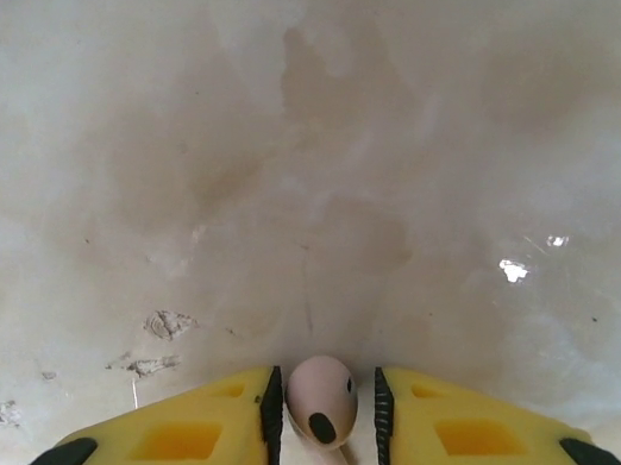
Give me the depth of the pale pink earbud. No need to be exact.
0.09 m

